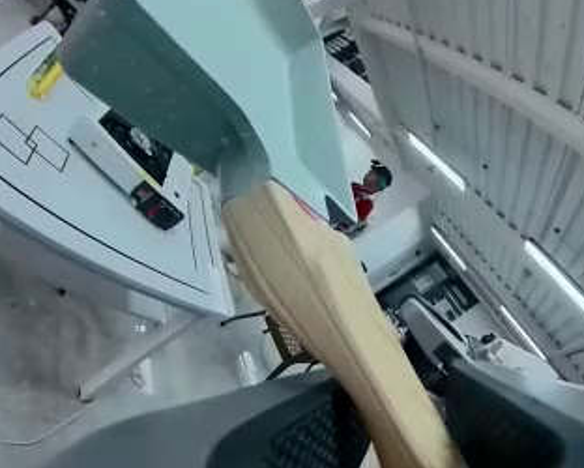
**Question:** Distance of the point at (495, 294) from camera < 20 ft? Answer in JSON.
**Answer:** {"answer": true}

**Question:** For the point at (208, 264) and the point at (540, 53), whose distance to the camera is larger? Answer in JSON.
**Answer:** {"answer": "point at (540, 53)"}

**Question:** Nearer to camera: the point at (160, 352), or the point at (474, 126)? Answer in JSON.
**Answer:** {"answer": "point at (160, 352)"}

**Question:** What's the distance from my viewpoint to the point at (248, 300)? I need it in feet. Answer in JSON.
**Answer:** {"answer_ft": 8.9}

